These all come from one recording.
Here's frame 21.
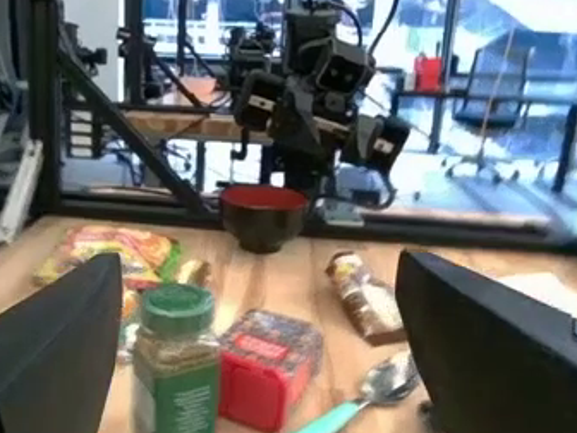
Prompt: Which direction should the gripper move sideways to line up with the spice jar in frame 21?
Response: left

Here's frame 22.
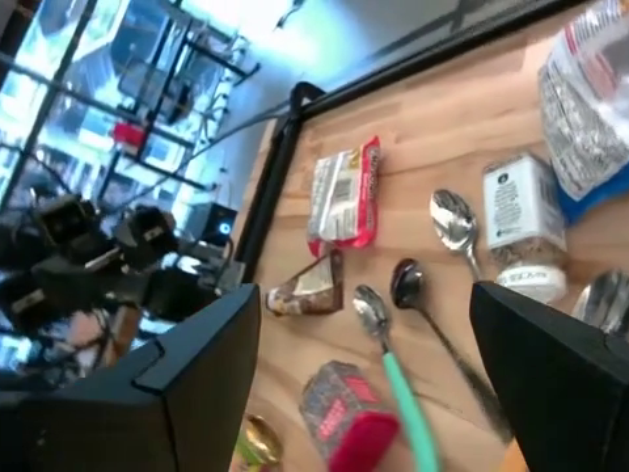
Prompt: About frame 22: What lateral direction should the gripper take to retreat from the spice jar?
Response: left

